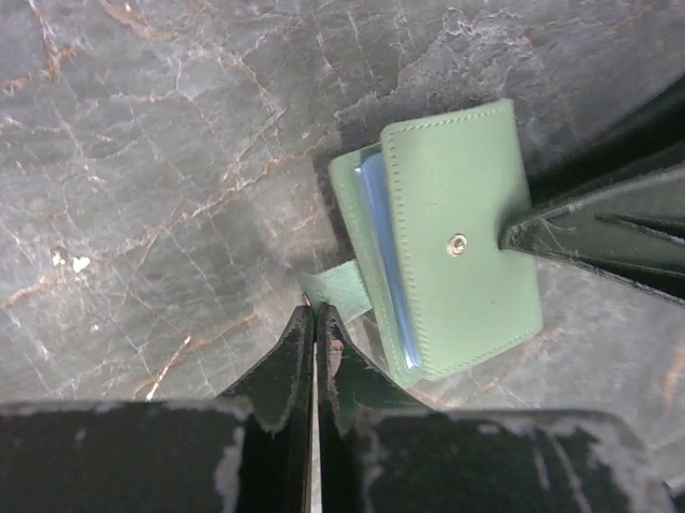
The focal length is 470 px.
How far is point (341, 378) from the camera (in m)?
0.09
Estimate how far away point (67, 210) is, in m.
0.17
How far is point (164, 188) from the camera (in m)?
0.17
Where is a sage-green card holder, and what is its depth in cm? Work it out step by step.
Location: (457, 190)
Opposite edges: (392, 125), (446, 374)
Size in the image = √((446 − 392)² + (374 − 125)²) = 255 px
Physical size ≈ 10.3 cm
Distance = focal length × physical size / size in the image = 470 × 10.3 / 255 = 19.0 cm
